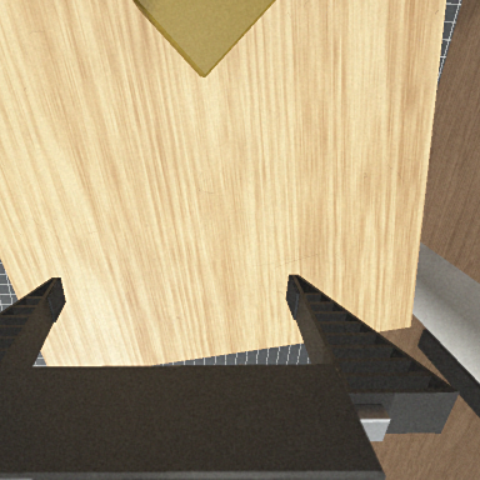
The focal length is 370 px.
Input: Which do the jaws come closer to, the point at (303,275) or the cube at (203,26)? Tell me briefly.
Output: The cube at (203,26), it's closer.
